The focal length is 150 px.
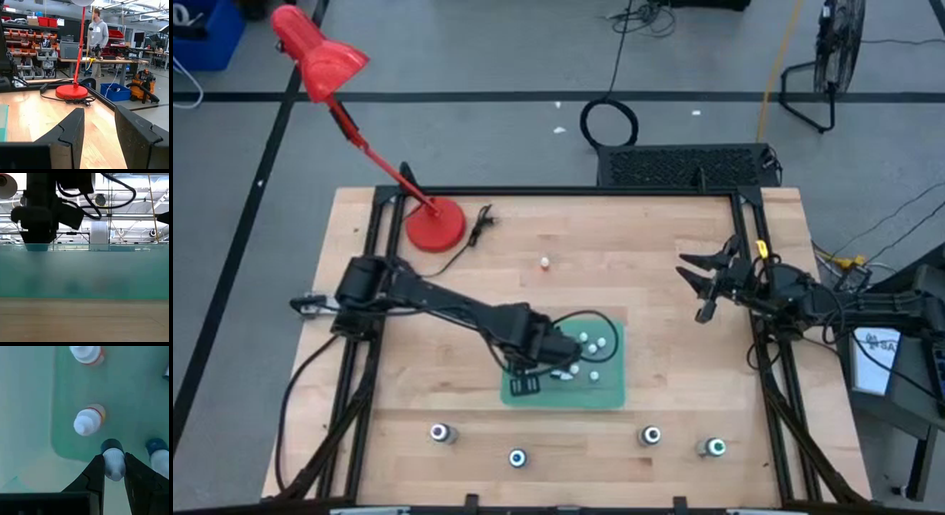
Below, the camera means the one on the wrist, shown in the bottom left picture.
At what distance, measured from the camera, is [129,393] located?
132mm

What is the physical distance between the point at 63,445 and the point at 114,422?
0.060 m

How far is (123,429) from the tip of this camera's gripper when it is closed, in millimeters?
45

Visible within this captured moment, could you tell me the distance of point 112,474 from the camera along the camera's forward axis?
0.090 meters

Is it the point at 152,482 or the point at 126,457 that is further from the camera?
the point at 126,457

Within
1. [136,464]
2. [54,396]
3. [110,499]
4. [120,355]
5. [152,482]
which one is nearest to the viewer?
[152,482]

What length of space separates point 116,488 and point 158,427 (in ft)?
0.270

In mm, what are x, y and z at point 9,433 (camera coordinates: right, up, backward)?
(-82, -4, -174)

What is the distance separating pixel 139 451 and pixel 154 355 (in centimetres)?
8.7

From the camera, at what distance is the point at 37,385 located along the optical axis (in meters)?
0.149

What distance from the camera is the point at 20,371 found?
0.484 ft

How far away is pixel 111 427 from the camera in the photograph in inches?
5.74

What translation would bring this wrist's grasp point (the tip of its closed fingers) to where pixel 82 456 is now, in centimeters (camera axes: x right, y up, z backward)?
(-2.2, -0.8, -5.6)

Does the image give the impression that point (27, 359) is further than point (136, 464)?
Yes

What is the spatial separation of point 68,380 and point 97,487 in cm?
10.7

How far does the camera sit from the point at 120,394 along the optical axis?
0.134 meters

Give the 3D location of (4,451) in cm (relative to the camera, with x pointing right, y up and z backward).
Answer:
(-9.2, -2.4, -18.4)

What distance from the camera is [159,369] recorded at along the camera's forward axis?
120 millimetres

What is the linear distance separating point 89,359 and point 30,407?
0.087 metres

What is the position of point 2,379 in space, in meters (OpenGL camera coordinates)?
(-0.079, 0.049, -0.154)

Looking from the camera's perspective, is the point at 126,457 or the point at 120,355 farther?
the point at 120,355

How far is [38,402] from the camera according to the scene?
0.506 ft

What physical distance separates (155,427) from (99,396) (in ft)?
0.196

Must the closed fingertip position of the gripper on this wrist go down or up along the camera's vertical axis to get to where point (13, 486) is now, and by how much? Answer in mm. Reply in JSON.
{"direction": "down", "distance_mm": 51}

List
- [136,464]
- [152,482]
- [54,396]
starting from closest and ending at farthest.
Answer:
[152,482]
[136,464]
[54,396]

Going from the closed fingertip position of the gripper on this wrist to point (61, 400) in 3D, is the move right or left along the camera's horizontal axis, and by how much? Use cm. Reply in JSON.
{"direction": "left", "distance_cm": 4.2}

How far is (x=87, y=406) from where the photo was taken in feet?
0.472
